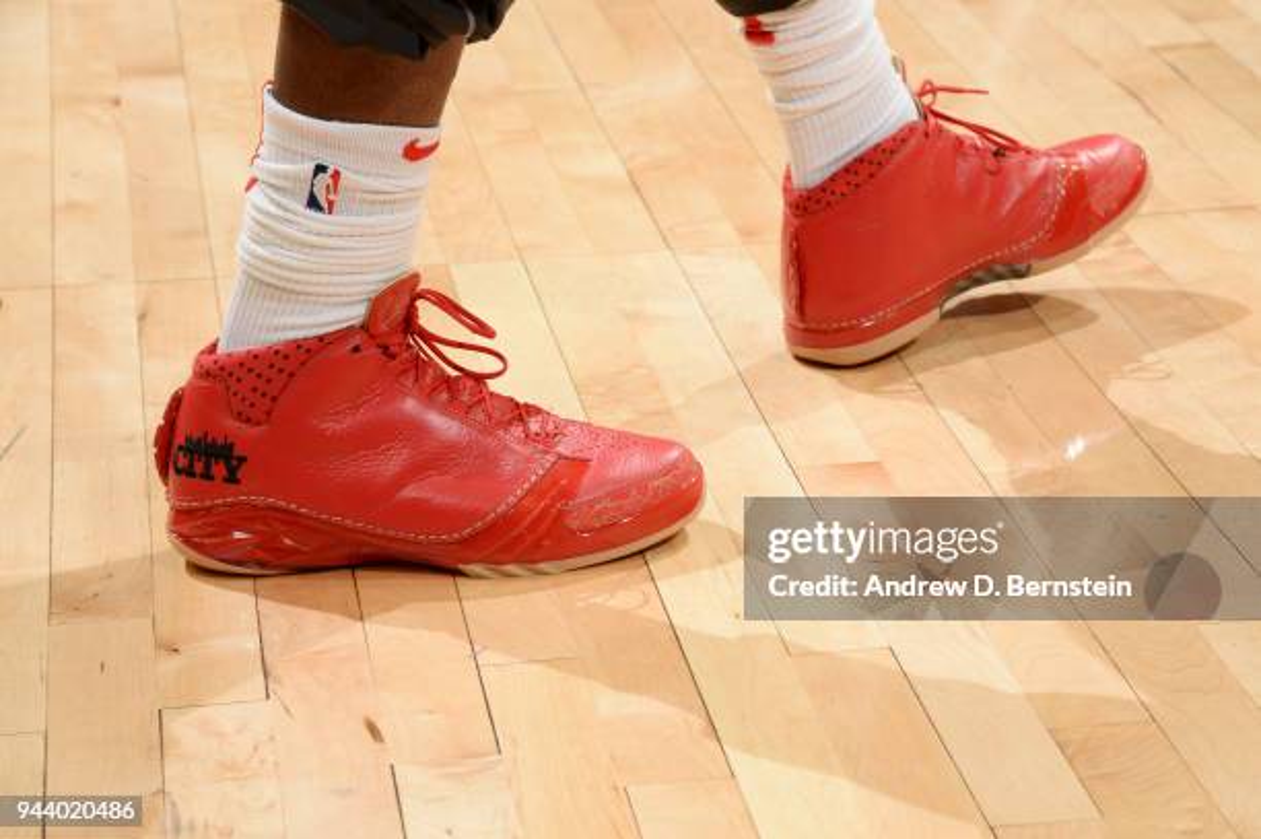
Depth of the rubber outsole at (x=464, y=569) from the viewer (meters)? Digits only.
1.86
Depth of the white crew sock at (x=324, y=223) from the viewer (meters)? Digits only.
1.77
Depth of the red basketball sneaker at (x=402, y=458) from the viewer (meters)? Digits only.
1.84
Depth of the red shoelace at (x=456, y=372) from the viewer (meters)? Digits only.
1.97
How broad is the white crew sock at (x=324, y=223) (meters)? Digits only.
0.10
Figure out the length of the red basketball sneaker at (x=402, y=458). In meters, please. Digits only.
0.31
